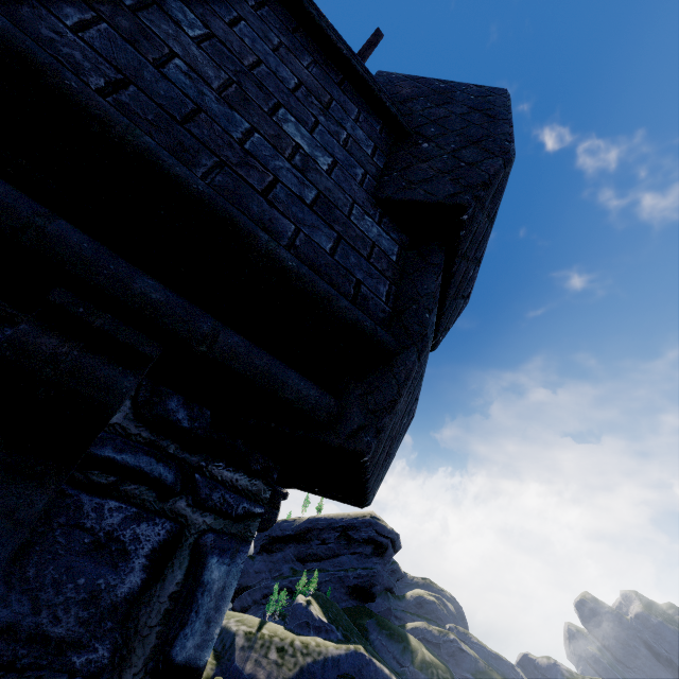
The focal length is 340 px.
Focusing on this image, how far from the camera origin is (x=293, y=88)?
177 centimetres

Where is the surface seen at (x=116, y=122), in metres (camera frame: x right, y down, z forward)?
(-0.67, -0.65, 1.02)

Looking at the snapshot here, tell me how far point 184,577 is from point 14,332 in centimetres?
99

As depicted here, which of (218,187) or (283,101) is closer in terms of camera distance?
(218,187)

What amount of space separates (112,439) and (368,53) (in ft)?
21.3

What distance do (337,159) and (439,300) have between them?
1.13m

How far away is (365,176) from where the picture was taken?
1.95 metres

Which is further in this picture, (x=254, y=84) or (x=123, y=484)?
(x=254, y=84)

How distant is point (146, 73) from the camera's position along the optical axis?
122 cm

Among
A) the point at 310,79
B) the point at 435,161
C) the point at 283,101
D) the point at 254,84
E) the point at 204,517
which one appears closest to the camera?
the point at 204,517

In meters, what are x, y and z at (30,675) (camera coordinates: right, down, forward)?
(-0.86, 0.93, 0.94)

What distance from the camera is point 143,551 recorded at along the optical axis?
1.18 meters

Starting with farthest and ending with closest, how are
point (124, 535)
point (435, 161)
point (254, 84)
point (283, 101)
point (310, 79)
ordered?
point (435, 161) → point (310, 79) → point (283, 101) → point (254, 84) → point (124, 535)

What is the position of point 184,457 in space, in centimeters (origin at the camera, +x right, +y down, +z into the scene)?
(-62, 47, 135)

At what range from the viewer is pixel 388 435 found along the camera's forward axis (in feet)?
5.07

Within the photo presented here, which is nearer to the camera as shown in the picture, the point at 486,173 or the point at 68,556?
the point at 68,556

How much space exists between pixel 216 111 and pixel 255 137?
6.6 inches

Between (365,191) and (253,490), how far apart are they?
1.65m

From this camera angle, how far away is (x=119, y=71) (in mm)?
1154

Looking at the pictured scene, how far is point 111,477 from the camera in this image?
3.89 ft

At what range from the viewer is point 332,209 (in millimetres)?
1659

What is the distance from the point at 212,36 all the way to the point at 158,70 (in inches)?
17.2

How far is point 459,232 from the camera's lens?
194 centimetres
